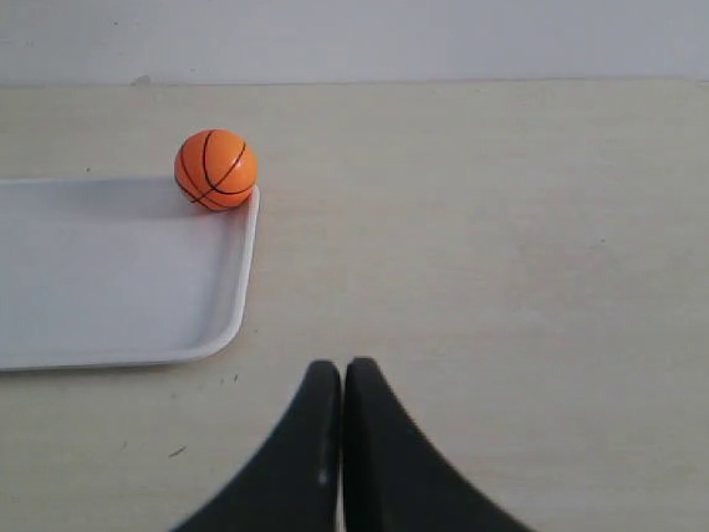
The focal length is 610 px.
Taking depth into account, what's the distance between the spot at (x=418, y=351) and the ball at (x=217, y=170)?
About 0.188 m.
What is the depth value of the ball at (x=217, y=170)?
About 0.421 m.
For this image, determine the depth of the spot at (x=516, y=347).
About 0.352 m.
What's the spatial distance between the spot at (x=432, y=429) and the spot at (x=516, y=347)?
About 0.076 m.
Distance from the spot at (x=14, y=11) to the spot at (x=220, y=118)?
About 0.237 m.
